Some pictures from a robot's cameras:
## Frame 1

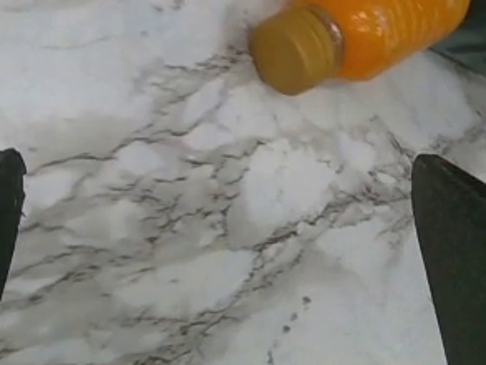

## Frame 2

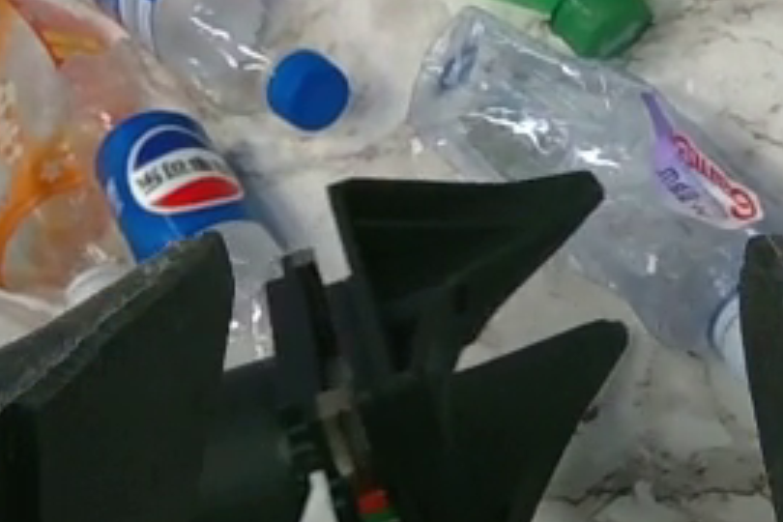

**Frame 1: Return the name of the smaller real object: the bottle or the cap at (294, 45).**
the cap

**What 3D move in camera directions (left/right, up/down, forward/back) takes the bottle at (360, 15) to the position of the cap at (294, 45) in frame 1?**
1.3 inches to the left, 0.6 inches down and 0.4 inches back

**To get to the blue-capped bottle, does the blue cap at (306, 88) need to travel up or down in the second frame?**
up

